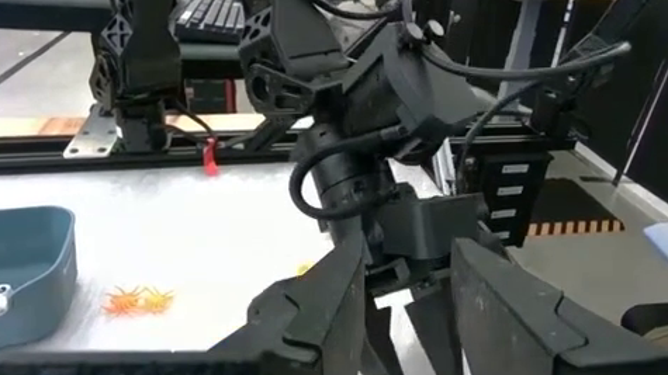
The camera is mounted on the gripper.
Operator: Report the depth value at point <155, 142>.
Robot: Around 580 millimetres.
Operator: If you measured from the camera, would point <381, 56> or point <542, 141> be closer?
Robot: Point <381, 56>.
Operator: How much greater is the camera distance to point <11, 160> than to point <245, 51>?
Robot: Around 213 millimetres.
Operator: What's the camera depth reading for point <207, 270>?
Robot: Around 419 millimetres.
